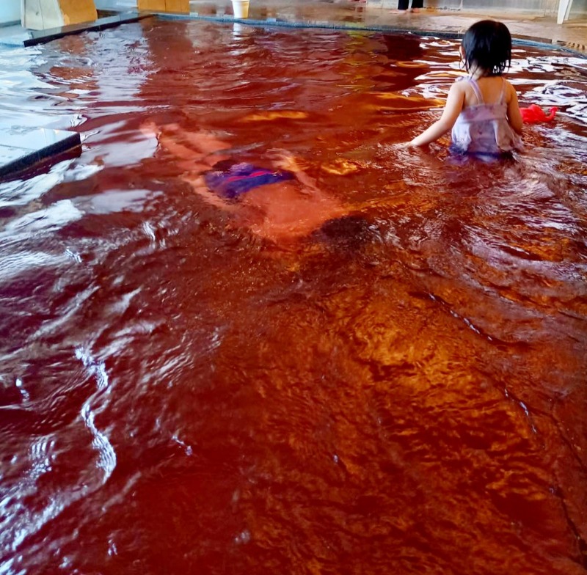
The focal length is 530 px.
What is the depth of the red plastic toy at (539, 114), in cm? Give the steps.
Edge pixels: (520, 112), (557, 109)
True span ≈ 32.9 cm
Apparent span = √((557 − 520)² + (112 − 109)²) = 37 px
Depth = focal length × true span / apparent span = 530 × 32.9 / 37 = 471.3 cm
